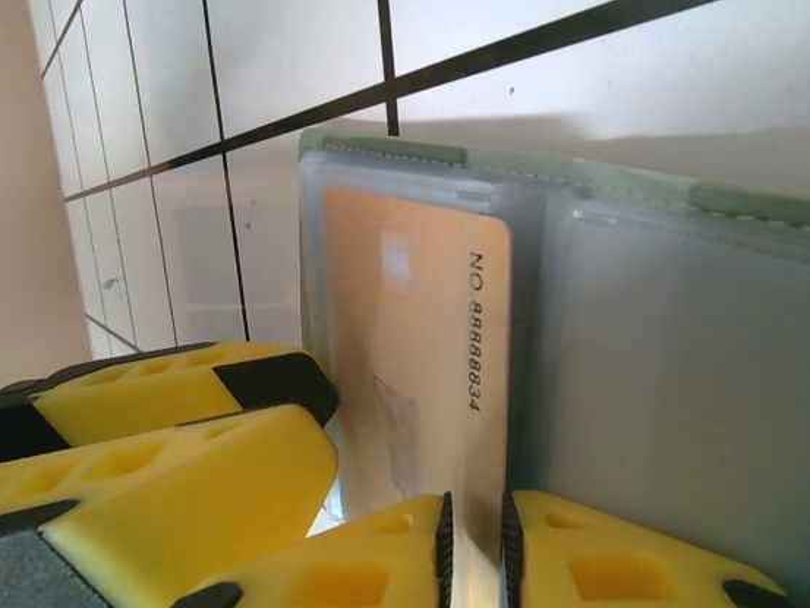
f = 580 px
Question: Which side edge, left or right, would the grey sleeve page located at column 730, row 377 leave the frame through if it took the longest horizontal path out?
Options: left | right
Answer: left

Question: Moving the grey sleeve page located at column 730, row 377 the greatest distance sideways to touch a side border, which border, right or left, would it touch?
Options: left | right
Answer: left

Question: In a depth visualization where nearer surfaces are drawn brighter, which would appear brighter, the grey sleeve page located at column 730, row 377 or the credit card located at column 416, row 333?
Options: the grey sleeve page | the credit card
Answer: the grey sleeve page

